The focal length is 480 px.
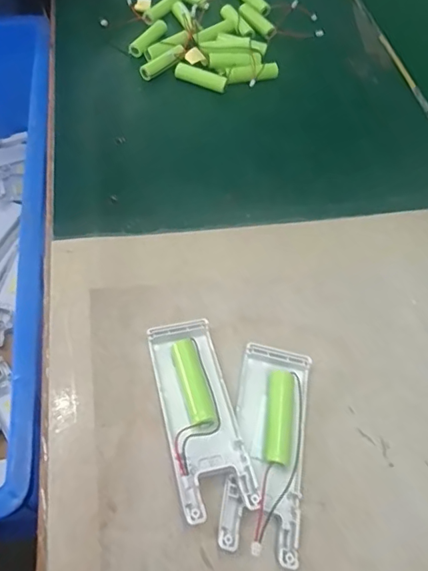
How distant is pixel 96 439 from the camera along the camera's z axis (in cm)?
27.9

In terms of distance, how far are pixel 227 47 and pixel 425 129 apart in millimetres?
194

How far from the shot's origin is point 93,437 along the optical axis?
279 mm

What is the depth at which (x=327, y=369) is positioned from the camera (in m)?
0.32

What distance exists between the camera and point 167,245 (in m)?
0.34

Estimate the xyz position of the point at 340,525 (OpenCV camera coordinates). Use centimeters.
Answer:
(6.2, 12.0, 28.3)

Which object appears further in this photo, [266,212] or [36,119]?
[36,119]

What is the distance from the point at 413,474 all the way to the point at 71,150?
1.041ft

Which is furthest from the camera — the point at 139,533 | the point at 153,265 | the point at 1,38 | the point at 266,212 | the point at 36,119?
the point at 1,38

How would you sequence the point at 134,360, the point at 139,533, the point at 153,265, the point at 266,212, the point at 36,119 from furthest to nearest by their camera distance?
the point at 36,119, the point at 266,212, the point at 153,265, the point at 134,360, the point at 139,533

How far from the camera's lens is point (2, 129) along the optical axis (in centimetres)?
65.1

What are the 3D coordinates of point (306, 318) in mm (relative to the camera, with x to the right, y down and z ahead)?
(58, 19, 332)

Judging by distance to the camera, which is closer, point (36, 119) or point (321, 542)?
point (321, 542)

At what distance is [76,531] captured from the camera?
0.26 meters

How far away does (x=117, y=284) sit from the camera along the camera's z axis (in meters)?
0.32

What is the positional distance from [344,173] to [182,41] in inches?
7.88

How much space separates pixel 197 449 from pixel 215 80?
30.8 cm

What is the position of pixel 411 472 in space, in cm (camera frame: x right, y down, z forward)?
(10.5, 9.8, 29.9)

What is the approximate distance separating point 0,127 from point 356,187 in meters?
0.52

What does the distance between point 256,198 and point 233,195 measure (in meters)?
0.02

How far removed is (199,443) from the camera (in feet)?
0.92

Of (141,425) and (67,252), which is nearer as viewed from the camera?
(141,425)

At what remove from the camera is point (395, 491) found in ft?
0.96
